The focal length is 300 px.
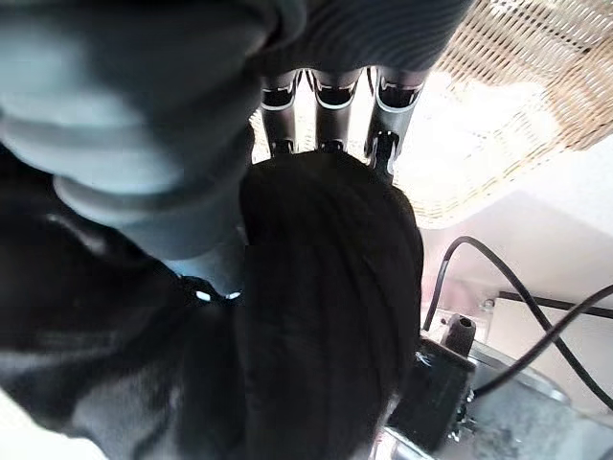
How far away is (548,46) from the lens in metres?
0.263

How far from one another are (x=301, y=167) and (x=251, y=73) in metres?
0.052

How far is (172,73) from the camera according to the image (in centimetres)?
4.5

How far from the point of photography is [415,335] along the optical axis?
4.02 inches

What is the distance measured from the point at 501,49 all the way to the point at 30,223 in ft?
1.222

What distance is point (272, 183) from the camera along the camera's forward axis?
0.339ft

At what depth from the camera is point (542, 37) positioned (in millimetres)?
259

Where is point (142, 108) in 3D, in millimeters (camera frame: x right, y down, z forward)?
(-23, -21, 46)

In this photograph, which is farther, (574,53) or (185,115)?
(574,53)

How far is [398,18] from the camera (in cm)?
6.8

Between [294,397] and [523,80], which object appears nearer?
[294,397]

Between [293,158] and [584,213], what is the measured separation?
0.529 m

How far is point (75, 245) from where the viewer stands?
0.244ft

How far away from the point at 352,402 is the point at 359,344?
16 millimetres

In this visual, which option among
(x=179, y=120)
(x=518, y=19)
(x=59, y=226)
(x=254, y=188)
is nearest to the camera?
(x=179, y=120)

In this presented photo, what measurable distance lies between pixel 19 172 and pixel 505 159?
41.1 centimetres

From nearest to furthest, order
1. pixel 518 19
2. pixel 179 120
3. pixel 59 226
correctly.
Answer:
1. pixel 179 120
2. pixel 59 226
3. pixel 518 19

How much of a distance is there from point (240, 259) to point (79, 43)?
2.35 inches

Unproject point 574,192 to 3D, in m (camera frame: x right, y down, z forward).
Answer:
(0.387, -0.072, 0.412)

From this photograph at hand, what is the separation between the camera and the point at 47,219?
7.1cm

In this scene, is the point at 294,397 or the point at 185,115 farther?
the point at 294,397

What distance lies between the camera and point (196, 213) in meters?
0.064

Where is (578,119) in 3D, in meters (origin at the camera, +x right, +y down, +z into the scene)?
(0.253, -0.111, 0.264)
